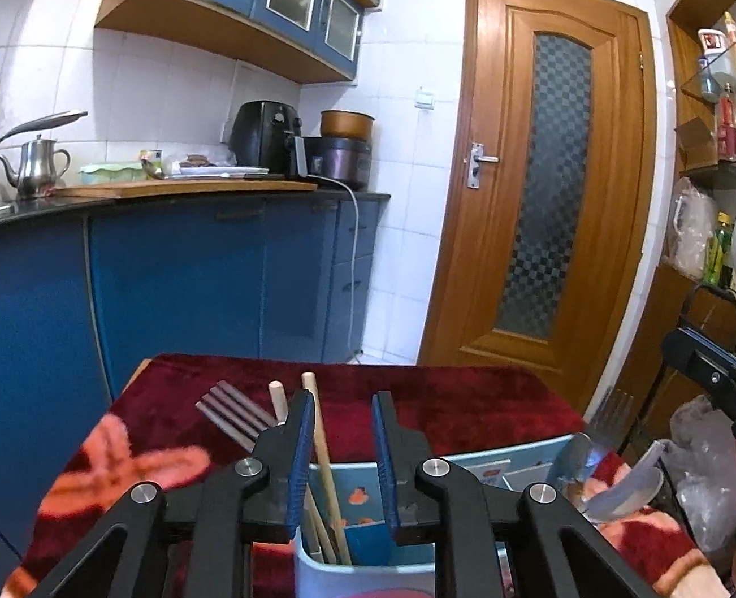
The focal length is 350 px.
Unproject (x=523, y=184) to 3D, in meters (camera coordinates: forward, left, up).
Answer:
(1.201, -0.600, 0.440)

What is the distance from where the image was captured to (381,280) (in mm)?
1614

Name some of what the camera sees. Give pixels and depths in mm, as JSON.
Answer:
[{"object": "red-clothed table", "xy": [445, 403], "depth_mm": 396}, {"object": "blue utensil caddy", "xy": [366, 584], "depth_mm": 107}]

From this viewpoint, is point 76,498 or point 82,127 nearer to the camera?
point 76,498

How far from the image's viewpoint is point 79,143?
66.4cm

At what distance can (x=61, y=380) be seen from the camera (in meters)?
0.408

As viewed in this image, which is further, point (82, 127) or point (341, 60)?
point (341, 60)

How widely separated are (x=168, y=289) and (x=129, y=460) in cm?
45.7

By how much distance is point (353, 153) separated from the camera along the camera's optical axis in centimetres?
129.1

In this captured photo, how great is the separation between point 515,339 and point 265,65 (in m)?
1.557

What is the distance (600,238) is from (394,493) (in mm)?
1459

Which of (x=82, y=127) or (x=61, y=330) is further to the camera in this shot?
(x=82, y=127)

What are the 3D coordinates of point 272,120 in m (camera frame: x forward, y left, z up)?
(0.998, 0.302, 0.584)

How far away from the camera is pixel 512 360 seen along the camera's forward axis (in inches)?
54.97

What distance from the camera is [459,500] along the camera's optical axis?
0.063m

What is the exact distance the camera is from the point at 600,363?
1264 mm

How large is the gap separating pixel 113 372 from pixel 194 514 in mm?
637

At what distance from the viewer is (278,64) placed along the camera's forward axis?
1.175 m
